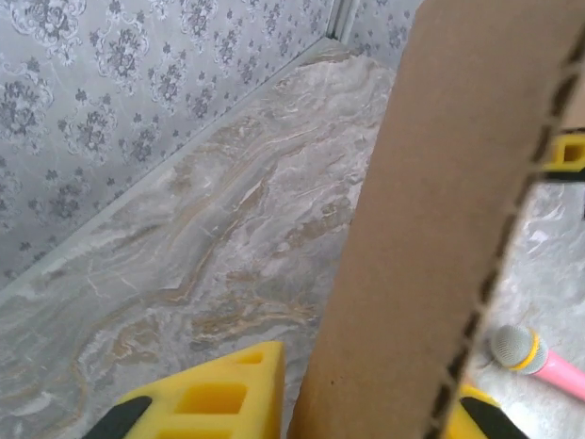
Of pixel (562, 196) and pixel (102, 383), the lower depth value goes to pixel (102, 383).
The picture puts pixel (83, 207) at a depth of forty-four centimetres.
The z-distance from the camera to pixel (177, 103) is forty-nine centimetres.
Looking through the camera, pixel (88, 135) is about thirty-nine centimetres away.
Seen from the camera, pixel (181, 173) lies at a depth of fifty-one centimetres.
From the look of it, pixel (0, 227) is thirty-six centimetres from the camera.
